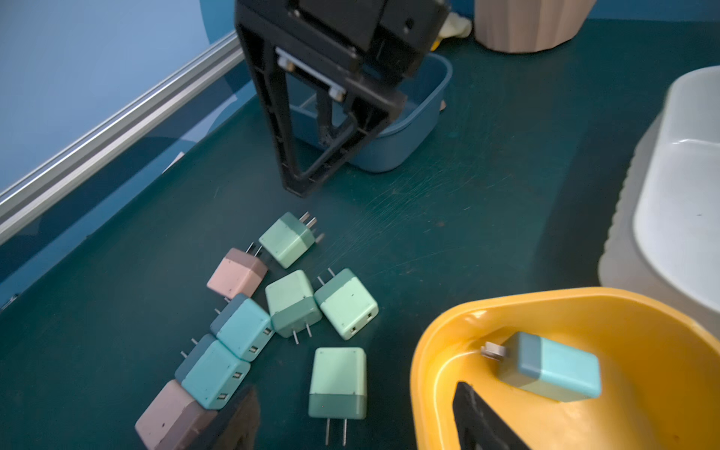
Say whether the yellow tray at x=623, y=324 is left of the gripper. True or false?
False.

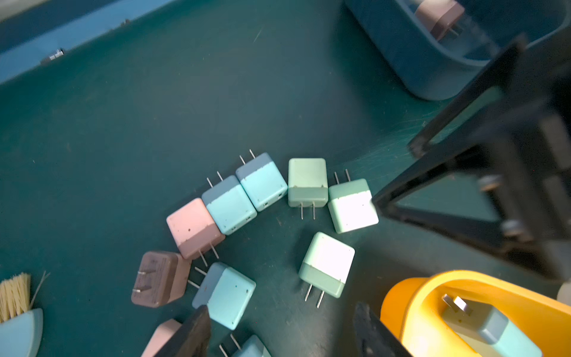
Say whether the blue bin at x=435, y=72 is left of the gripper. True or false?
False.

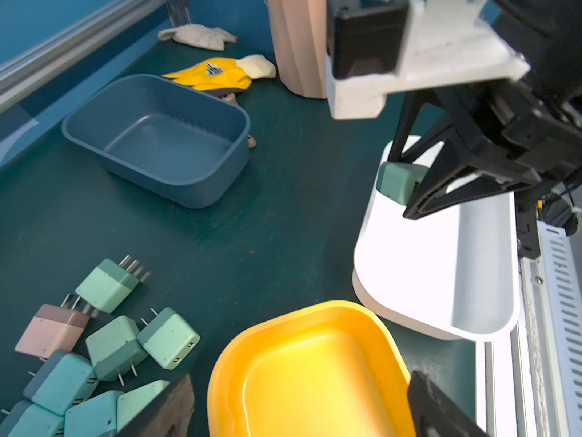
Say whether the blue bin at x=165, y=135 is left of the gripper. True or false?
True.

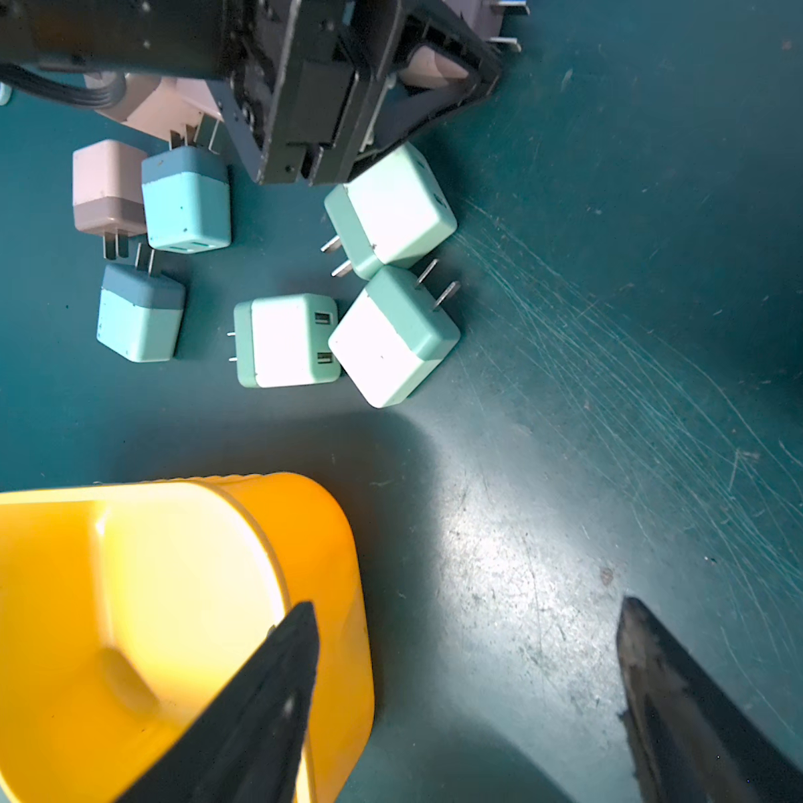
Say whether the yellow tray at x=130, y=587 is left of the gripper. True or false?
True.

